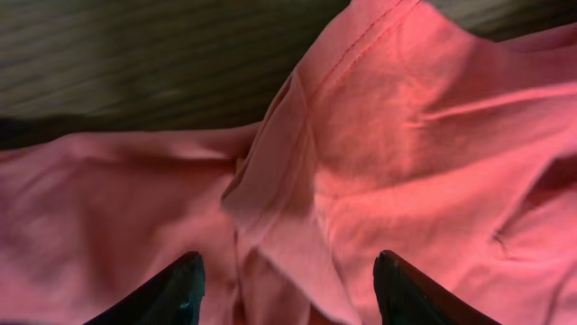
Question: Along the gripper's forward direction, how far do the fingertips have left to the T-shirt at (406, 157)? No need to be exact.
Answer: 0.05 meters.

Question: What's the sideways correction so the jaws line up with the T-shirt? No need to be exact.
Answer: 0.05 meters to the right.

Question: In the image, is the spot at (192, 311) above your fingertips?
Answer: No.

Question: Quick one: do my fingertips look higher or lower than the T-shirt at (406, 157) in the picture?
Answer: Lower.

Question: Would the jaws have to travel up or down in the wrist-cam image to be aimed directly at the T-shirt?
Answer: Up.

